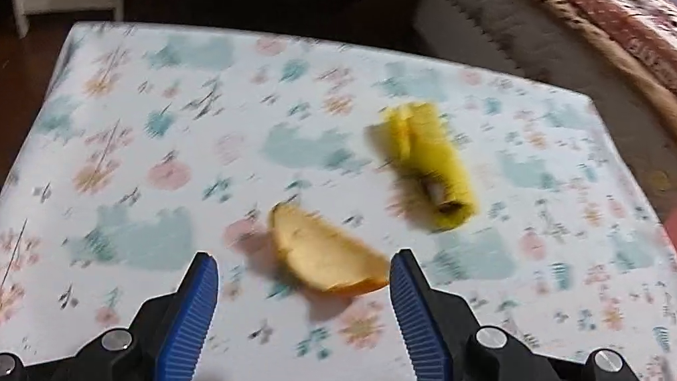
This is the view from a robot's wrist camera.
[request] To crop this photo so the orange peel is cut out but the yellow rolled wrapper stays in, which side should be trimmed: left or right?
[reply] left
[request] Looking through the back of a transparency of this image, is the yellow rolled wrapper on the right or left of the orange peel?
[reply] left
